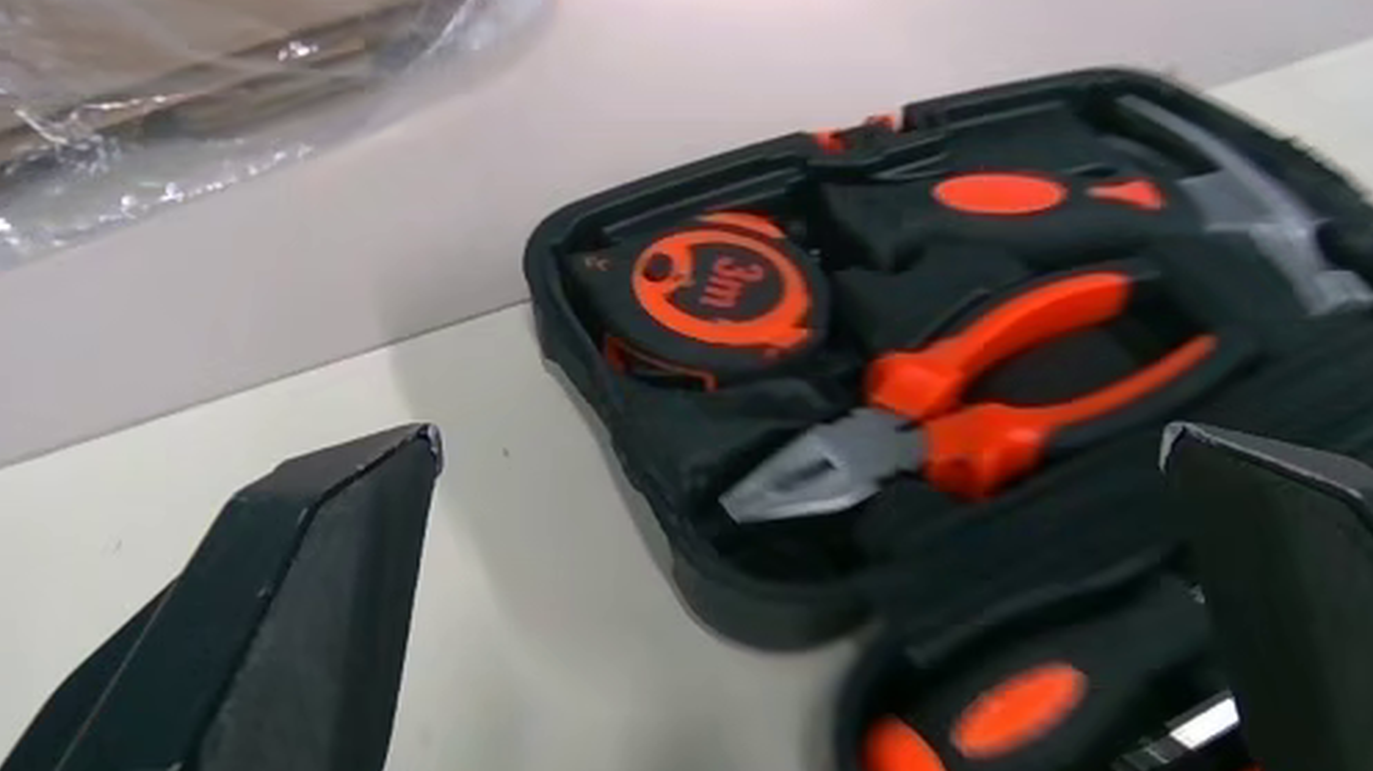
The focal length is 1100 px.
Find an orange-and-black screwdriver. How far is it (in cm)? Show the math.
Location: (714, 299)
Edges: (602, 336), (818, 267)
Size in pixels = sqrt((818 - 602)^2 + (336 - 267)^2) = 227 px
Real size: about 6.0 cm
Distance from the camera = focal length * real size / size in pixels = 1100 * 6.0 / 227 = 29.1 cm
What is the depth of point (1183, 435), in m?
0.102
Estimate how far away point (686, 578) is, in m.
0.233
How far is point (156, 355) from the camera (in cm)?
28.4
